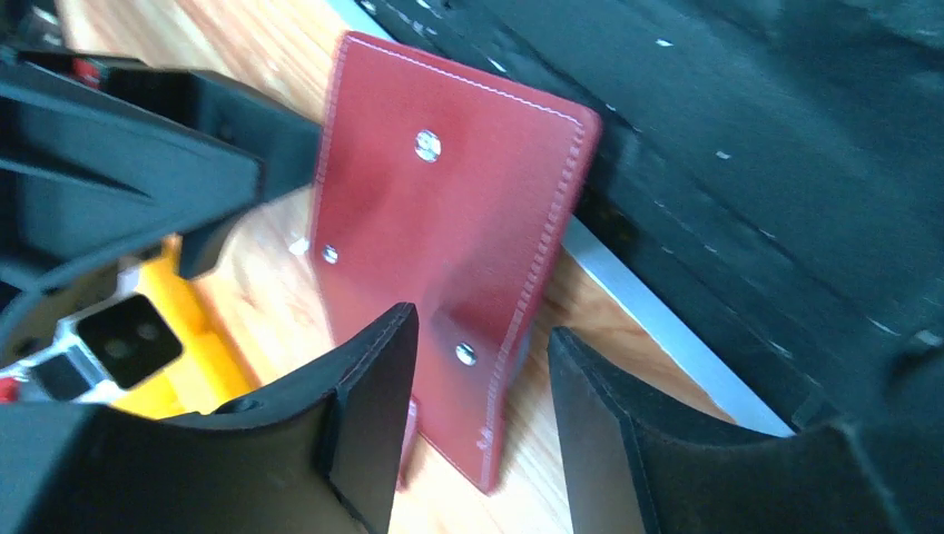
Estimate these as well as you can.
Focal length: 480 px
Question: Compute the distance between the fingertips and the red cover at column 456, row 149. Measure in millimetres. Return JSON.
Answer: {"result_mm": 55}

